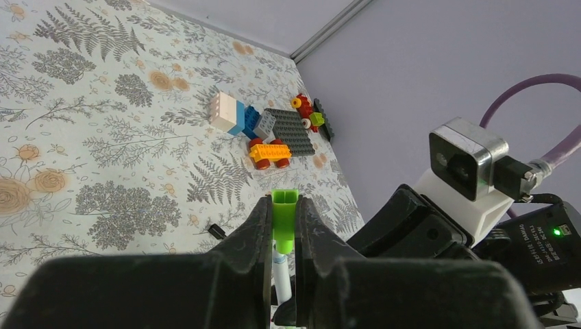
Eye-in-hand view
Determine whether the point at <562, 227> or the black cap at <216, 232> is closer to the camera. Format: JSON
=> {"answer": "point at <562, 227>"}
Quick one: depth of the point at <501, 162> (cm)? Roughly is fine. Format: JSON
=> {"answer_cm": 17}
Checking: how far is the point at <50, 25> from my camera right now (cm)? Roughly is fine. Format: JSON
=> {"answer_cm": 41}
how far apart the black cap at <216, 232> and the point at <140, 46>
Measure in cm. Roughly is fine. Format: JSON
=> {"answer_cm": 35}
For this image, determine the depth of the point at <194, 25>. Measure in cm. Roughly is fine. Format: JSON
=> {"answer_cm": 65}
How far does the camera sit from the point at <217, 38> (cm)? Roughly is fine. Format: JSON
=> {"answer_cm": 69}
